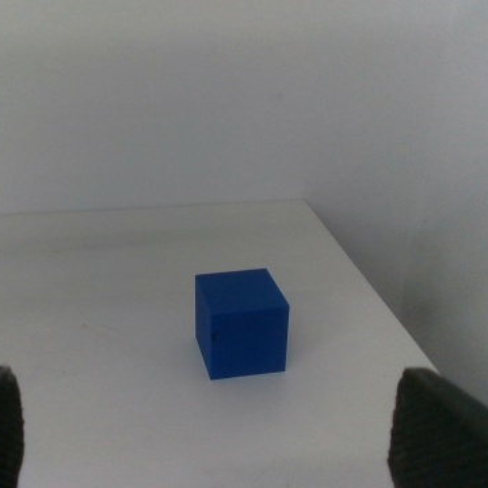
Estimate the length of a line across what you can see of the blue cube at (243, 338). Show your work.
Physical size ≈ 7.0 cm
Edge pixels: (237, 271), (247, 375)
Size in pixels = √((247 - 237)² + (375 - 271)²) = 104 px
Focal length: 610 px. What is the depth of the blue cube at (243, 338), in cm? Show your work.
Depth = focal length × physical size / size in pixels = 610 × 7.0 / 104 = 41.1 cm
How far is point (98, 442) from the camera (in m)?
0.35
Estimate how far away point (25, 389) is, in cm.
39.6
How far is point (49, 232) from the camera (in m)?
0.61
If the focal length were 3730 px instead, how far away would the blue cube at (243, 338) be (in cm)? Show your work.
Depth = focal length × physical size / size in pixels = 3730 × 7.0 / 104 = 251.1 cm
